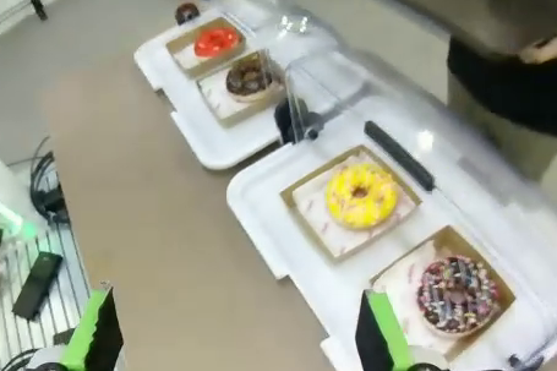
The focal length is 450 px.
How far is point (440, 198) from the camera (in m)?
0.35
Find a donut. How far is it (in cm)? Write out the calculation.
Pixel: (361, 196)
Edge pixels: (329, 212), (393, 180)
Size in pixels = sqrt((393 - 329)^2 + (212 - 180)^2) = 72 px
Actual size: about 9.4 cm
Depth = focal length * actual size / size in pixels = 450 * 9.4 / 72 = 58.8 cm
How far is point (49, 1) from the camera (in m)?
3.73
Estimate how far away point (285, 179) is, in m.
0.64
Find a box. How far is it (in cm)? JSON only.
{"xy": [337, 241], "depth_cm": 56.0}
